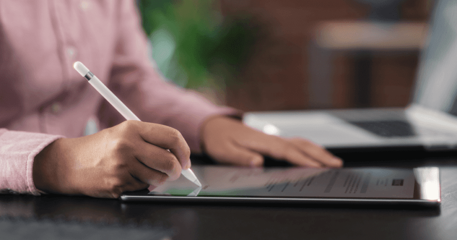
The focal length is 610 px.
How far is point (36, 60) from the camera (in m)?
0.758
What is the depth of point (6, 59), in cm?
72.1
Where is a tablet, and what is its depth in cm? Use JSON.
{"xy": [301, 186], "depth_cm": 60.1}
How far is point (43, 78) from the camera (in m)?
0.768
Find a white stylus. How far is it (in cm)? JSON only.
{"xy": [120, 106], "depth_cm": 57.0}
